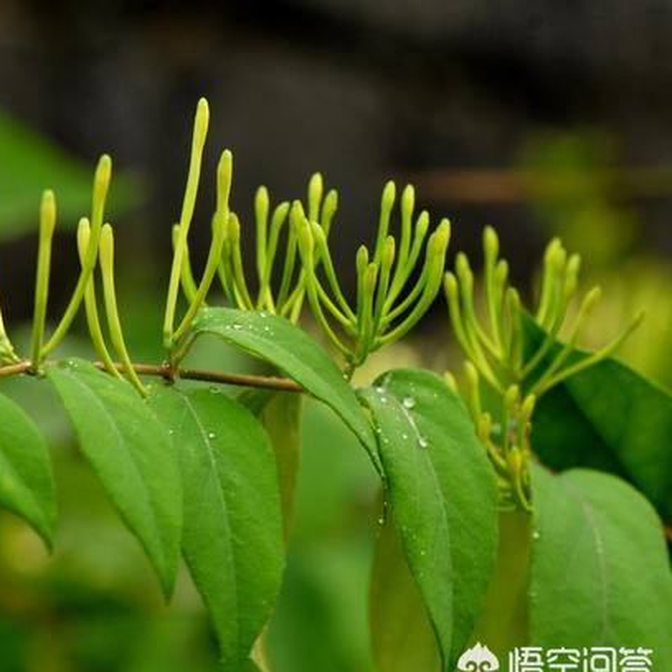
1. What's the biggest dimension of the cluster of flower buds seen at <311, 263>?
48 mm
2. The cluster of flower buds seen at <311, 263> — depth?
407 mm
